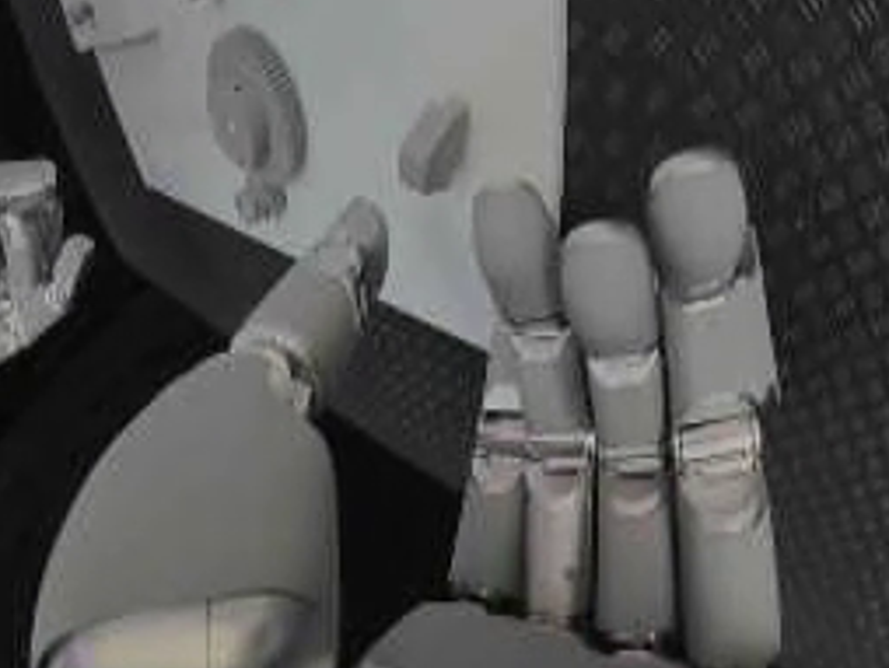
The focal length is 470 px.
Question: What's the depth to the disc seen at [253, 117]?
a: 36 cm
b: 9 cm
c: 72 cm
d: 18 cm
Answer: d: 18 cm

